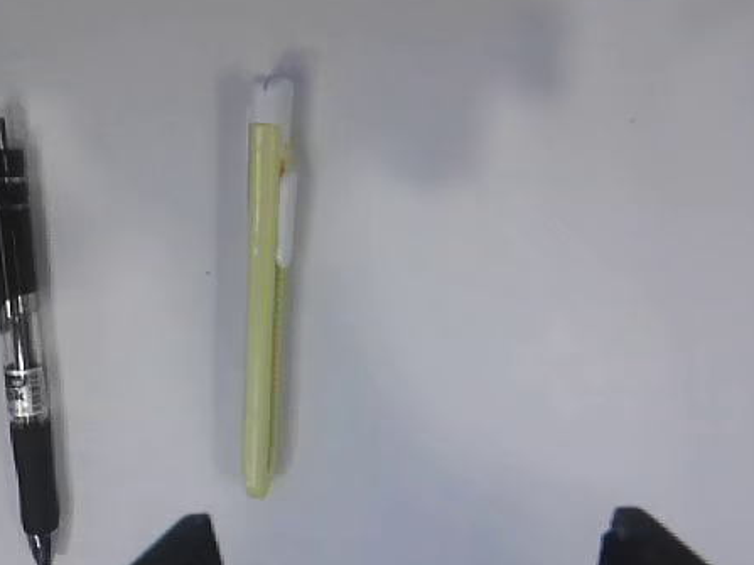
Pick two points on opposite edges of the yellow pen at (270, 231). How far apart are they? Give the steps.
True size ≈ 12.6 cm
Edges: (267, 491), (273, 77)
Size in the image = √((273 - 267)² + (491 - 77)²) = 414 px
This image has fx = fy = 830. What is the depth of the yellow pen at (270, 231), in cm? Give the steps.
Distance = focal length · true size / size in the image = 830 · 12.6 / 414 = 25.3 cm
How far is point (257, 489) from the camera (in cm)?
26.3
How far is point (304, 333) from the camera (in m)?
0.26
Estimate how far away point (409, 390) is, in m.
0.26
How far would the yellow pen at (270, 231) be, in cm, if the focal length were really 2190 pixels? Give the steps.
Distance = focal length · true size / size in the image = 2190 · 12.6 / 414 = 66.7 cm
